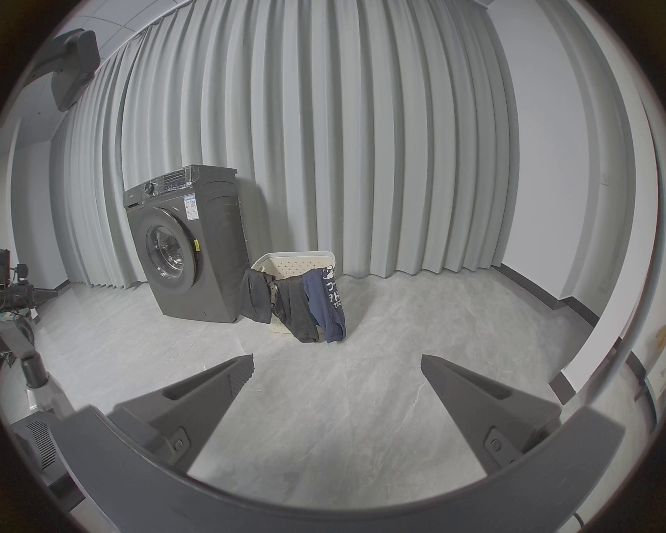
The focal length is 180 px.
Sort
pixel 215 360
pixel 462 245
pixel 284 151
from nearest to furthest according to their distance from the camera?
1. pixel 215 360
2. pixel 284 151
3. pixel 462 245

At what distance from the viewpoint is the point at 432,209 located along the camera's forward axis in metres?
1.211

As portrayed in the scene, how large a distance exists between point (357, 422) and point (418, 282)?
3.499 feet

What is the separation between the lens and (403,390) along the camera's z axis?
56.6 cm

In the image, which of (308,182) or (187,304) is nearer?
(187,304)

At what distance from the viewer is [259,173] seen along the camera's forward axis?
105.7 cm

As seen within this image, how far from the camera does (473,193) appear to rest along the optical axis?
1099 millimetres

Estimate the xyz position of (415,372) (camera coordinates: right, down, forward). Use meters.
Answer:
(0.333, 0.429, 0.632)

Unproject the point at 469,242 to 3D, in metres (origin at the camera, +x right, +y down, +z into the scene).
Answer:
(1.142, -0.203, 1.293)

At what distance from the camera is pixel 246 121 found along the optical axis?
3.008 ft

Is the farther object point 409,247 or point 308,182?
point 409,247

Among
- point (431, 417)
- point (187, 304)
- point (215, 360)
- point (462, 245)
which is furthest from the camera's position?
point (462, 245)

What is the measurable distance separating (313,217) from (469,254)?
1339 millimetres

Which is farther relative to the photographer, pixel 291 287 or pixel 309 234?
pixel 309 234

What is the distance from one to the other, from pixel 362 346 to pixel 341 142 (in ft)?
3.940

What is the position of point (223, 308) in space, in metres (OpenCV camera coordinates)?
(-0.585, 0.224, 0.861)

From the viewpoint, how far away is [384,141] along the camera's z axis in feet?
3.275

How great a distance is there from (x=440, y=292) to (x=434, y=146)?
102.7 cm

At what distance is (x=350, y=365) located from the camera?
69.1 centimetres

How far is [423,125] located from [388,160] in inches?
14.19

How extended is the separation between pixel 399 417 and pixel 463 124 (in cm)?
175.3

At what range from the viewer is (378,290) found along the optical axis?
4.022ft

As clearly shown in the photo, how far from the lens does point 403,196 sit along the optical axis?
119.4cm
